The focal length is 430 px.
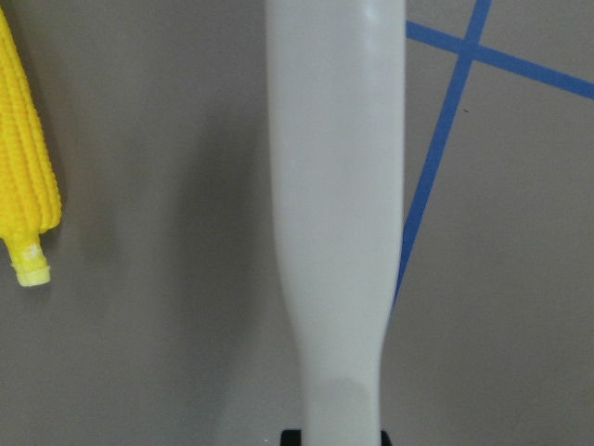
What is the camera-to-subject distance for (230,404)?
300 millimetres

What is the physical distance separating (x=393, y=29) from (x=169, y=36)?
19.6 centimetres

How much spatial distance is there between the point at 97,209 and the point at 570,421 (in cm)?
37.0

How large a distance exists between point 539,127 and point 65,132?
31.2 cm

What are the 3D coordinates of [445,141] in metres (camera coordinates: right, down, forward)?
(0.100, -0.054, 0.289)

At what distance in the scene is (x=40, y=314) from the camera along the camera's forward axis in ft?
0.936

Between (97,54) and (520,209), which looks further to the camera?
(520,209)

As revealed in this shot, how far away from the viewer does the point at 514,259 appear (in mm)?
301

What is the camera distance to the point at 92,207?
10.97 inches

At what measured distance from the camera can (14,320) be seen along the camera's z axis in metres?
0.285

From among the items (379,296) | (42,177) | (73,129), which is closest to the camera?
(379,296)

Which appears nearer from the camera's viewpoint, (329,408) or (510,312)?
(329,408)

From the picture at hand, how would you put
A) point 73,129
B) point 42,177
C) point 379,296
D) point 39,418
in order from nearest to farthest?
point 379,296, point 42,177, point 73,129, point 39,418

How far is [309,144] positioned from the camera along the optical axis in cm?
11.5

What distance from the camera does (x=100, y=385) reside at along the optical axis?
29.3 cm

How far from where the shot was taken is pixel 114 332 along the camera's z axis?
0.949 ft

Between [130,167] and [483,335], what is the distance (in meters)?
0.269

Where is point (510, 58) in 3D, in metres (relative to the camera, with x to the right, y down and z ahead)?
(0.140, -0.108, 0.283)

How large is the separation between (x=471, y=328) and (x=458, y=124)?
0.143 metres

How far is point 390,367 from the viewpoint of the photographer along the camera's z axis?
1.000 ft

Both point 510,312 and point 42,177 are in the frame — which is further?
point 510,312

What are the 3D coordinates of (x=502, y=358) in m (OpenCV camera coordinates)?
(0.147, 0.099, 0.309)

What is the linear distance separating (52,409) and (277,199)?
10.66 inches
